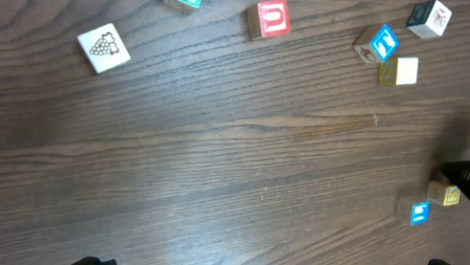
How wide is the yellow cube near (398, 73), for grasping purposes in centimeters? Digits only.
Answer: 3
How long is it, the yellow cube near (398, 73) in centimeters? Digits only.
Answer: 4
